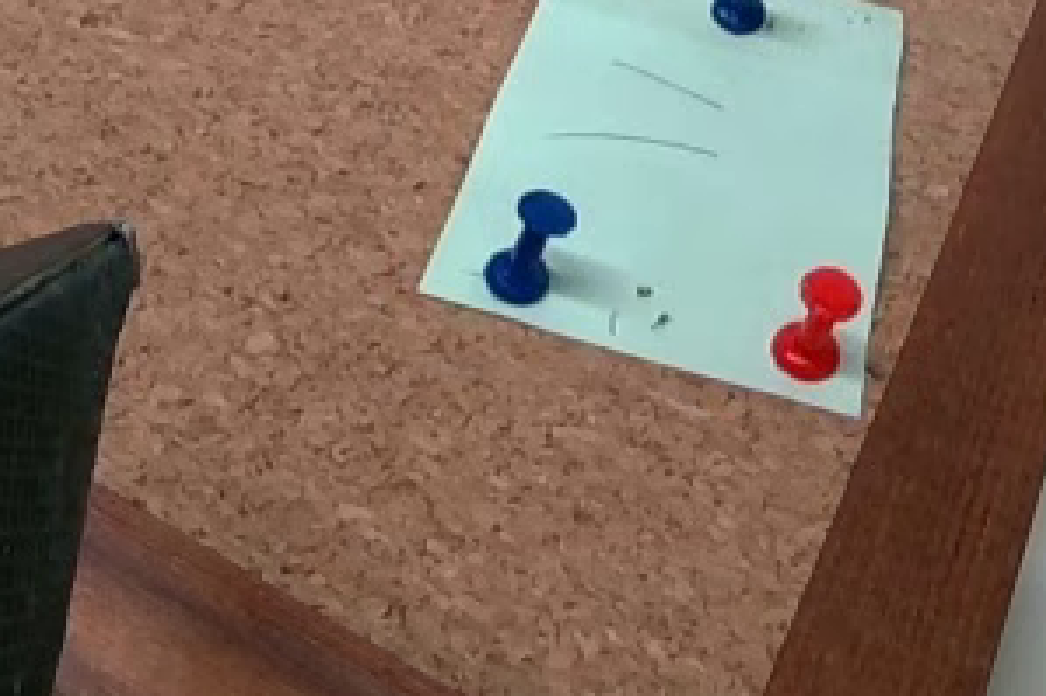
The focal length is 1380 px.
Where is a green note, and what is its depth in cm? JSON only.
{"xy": [680, 134], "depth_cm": 17.4}
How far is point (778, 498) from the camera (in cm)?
13.9
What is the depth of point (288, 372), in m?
0.145
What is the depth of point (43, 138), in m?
0.165
